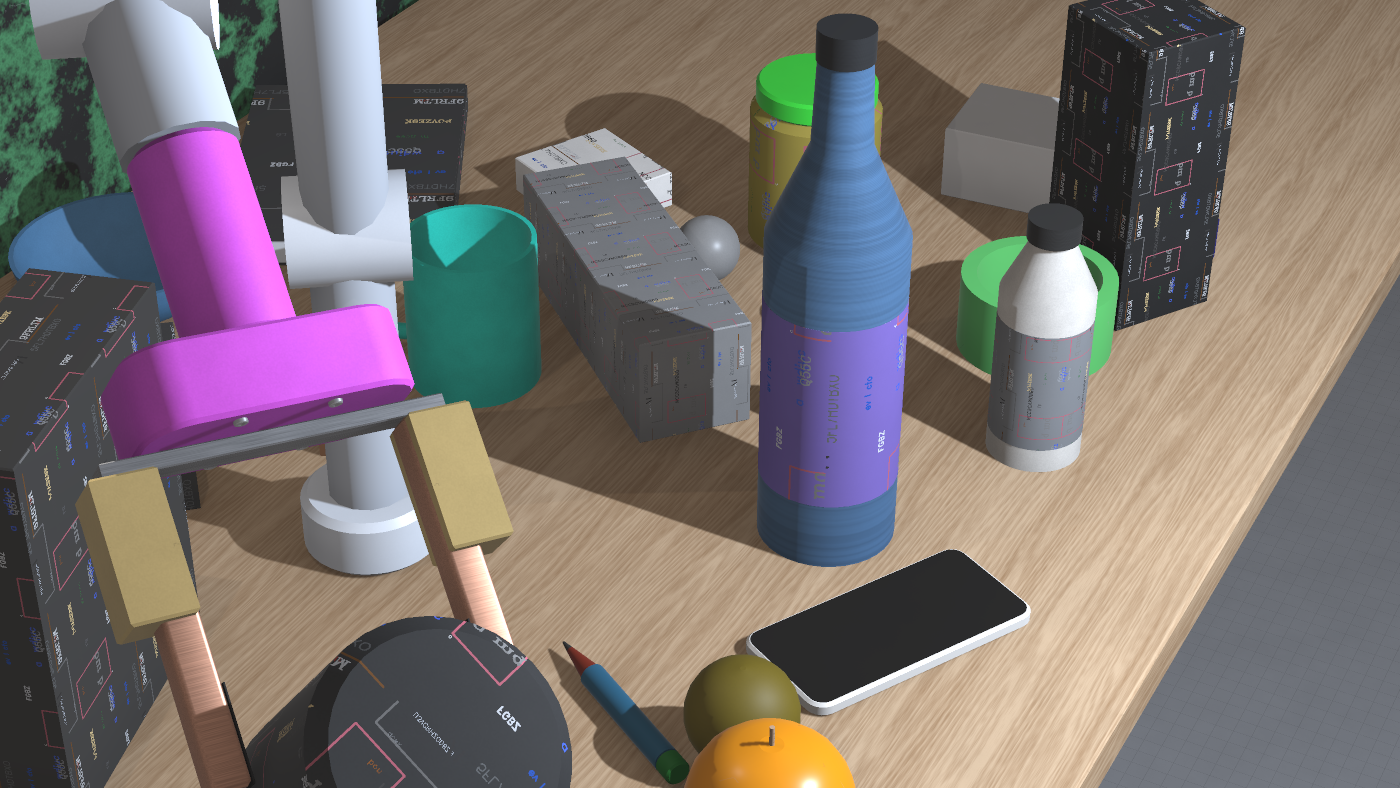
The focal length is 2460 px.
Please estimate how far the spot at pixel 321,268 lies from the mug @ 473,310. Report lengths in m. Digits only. 0.21
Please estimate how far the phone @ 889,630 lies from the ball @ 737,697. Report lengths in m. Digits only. 0.14
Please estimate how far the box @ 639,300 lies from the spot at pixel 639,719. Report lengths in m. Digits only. 0.31
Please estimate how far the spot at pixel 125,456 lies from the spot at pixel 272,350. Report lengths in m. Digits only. 0.06
